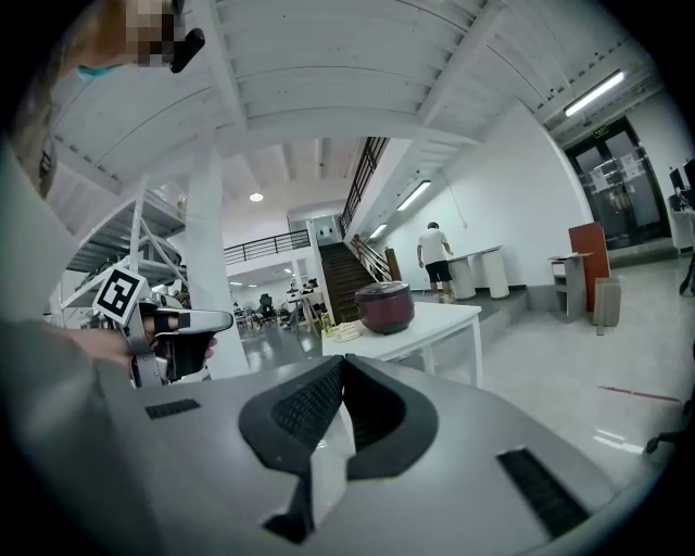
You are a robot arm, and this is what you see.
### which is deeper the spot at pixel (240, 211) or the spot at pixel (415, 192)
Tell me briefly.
The more distant is the spot at pixel (240, 211).

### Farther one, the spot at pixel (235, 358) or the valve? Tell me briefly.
I can't answer that: there isn't a valve in the photo.

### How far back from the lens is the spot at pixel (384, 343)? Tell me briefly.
It's roughly 66 cm from the lens.

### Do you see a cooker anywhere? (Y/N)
Y

